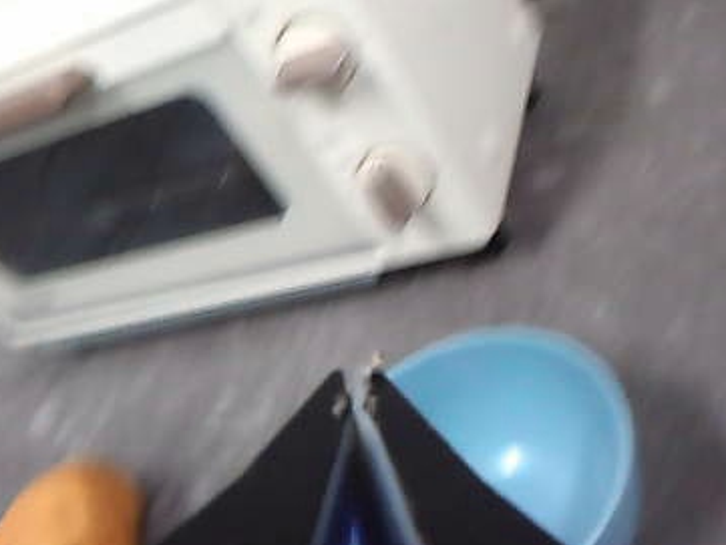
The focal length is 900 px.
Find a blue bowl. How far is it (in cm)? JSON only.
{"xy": [529, 407], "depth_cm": 35.3}
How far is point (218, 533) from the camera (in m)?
0.085
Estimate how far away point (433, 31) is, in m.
0.433
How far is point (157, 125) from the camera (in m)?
0.451
